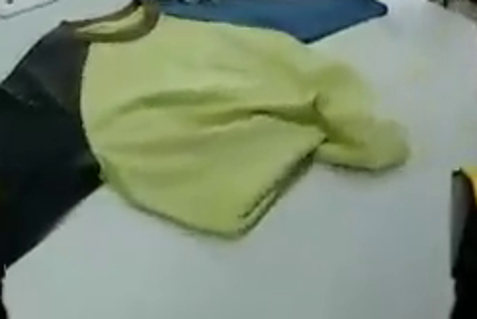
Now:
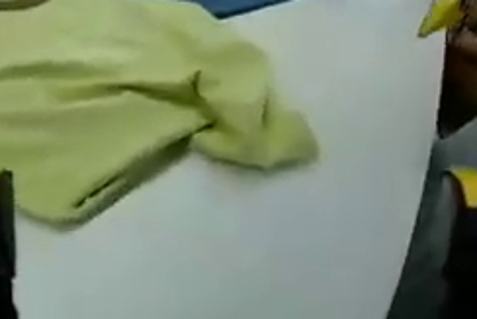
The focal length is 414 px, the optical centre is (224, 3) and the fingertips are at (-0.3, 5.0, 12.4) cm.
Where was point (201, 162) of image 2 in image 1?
[324, 170]
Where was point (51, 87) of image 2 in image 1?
[188, 114]
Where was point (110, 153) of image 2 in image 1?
[261, 169]
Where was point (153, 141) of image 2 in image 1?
[292, 157]
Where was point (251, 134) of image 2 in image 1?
[366, 143]
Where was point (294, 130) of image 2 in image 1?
[391, 136]
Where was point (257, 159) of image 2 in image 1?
[368, 163]
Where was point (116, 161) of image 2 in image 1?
[268, 176]
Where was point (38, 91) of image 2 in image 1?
[170, 119]
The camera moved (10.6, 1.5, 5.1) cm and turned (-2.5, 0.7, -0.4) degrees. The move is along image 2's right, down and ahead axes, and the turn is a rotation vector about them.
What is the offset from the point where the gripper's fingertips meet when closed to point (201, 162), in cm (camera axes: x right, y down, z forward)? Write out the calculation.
Match in image 1: (324, 170)
Lens distortion: too large to triangulate
Depth by eye ≈ 30.8 cm
Right of the camera ≈ -1.8 cm
Down from the camera ≈ 12.5 cm
From the fingertips = (right, down, depth) − fingertips = (-1.8, 12.5, 30.8) − (-0.3, 5.0, 12.4) = (-1.5, 7.5, 18.4) cm
If I closed now, would that point be between the fingertips? no
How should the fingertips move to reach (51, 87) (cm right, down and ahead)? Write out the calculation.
Match in image 1: (188, 114)
Lens distortion: too large to triangulate
Depth by eye ≈ 32.7 cm
Right of the camera ≈ -14.8 cm
Down from the camera ≈ 7.2 cm
From the fingertips = (right, down, depth) − fingertips = (-14.8, 7.2, 32.7) − (-0.3, 5.0, 12.4) = (-14.5, 2.2, 20.3) cm
If I closed now, would that point be between the fingertips? no
